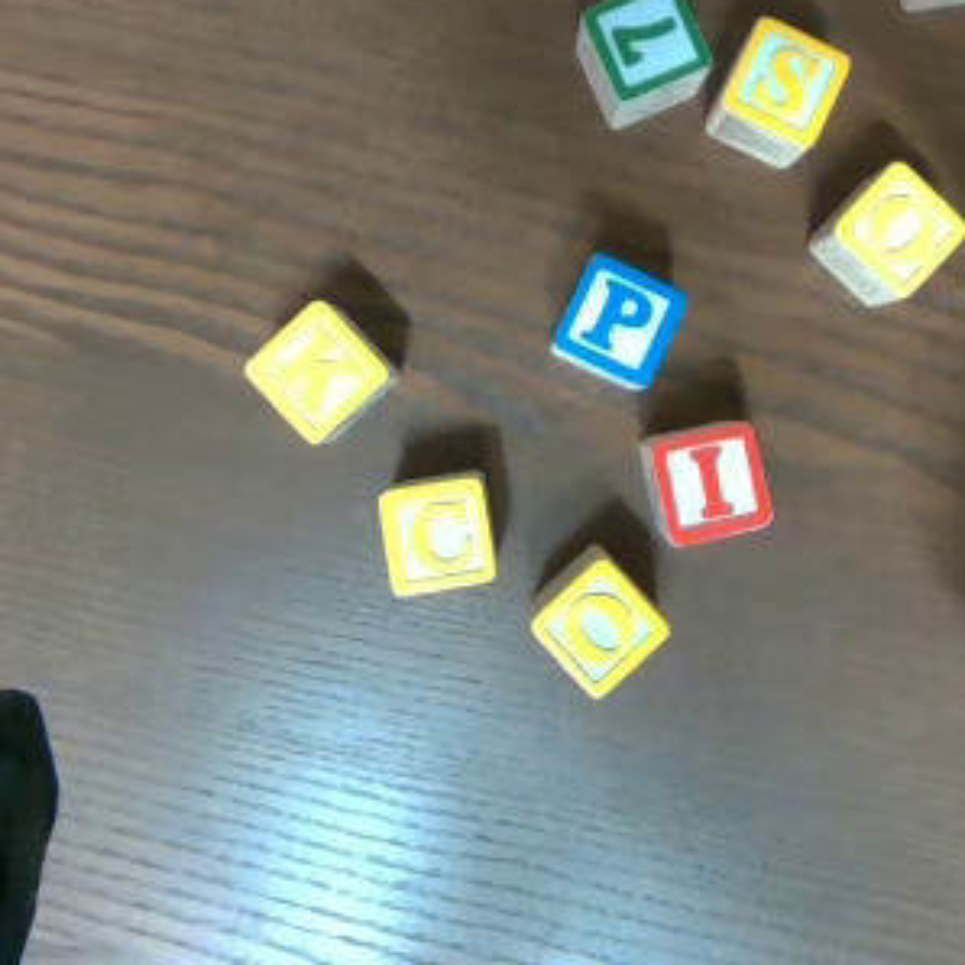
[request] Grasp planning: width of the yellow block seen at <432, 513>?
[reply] 2.9 cm
